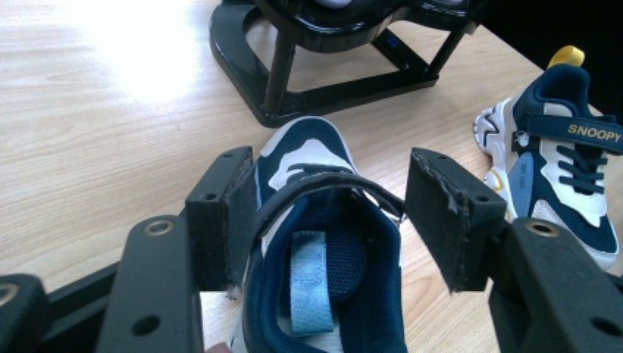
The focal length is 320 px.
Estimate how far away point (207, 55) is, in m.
0.343
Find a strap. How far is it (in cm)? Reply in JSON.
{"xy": [594, 131], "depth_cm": 26.8}
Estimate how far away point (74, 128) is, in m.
0.246
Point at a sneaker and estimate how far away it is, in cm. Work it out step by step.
Pixel: (548, 143)
Edges: (516, 98), (617, 253)
Span in pixels = sqrt((617 - 516)^2 + (253 - 98)^2) = 185 px
True span ≈ 16.6 cm
Depth = focal length * true span / span in pixels = 320 * 16.6 / 185 = 28.7 cm
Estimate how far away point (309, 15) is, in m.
0.231
